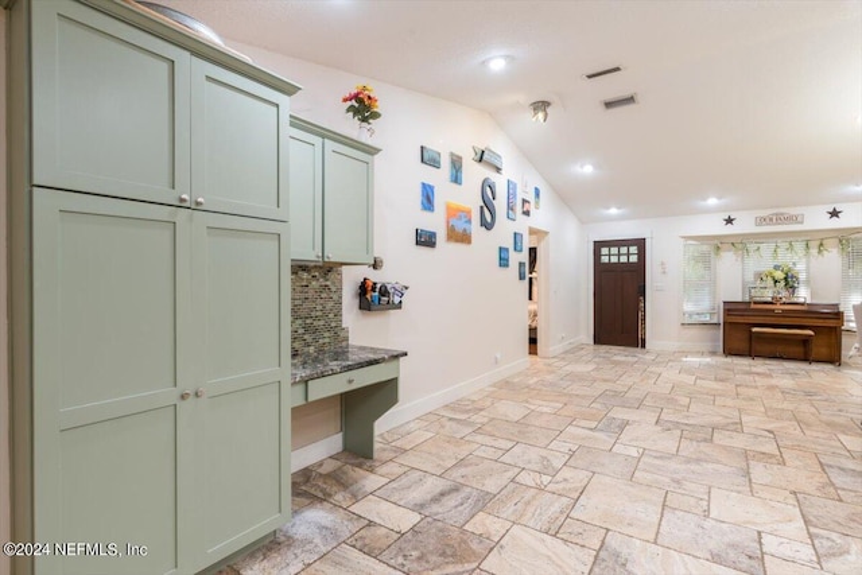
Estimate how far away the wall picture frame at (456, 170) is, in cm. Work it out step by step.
Endpoints: (456, 153), (456, 184)
True size ≈ 31.8 cm
Size in pixels = 184 − 153 = 31 px
Focal length ≈ 420 px
Distance from the camera = focal length × true size / size in pixels = 420 × 31.8 / 31 = 430.8 cm
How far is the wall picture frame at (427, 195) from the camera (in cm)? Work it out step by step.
Endpoints: (427, 182), (427, 211)
True size ≈ 27.1 cm
Size in pixels = 211 − 182 = 29 px
Distance from the camera = focal length × true size / size in pixels = 420 × 27.1 / 29 = 392.5 cm
